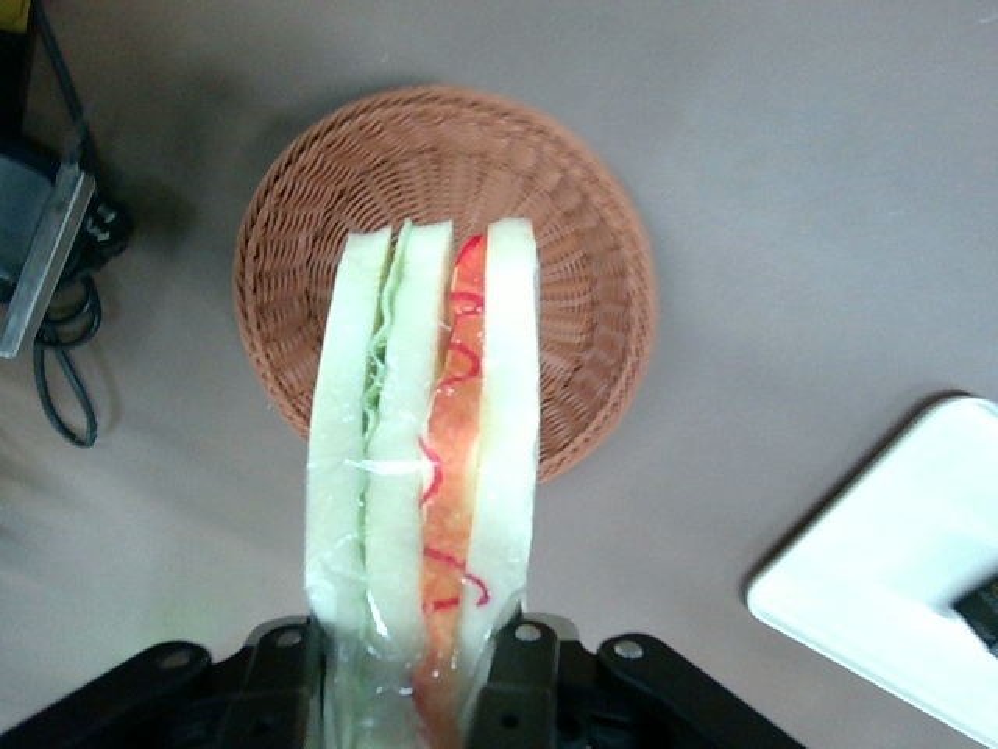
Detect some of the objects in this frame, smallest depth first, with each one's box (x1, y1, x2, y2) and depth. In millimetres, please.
1. grey metal device: [0, 164, 95, 359], 386 mm
2. brown wicker basket: [234, 86, 656, 481], 414 mm
3. black coiled cable: [34, 276, 101, 448], 492 mm
4. white tray: [747, 398, 998, 747], 543 mm

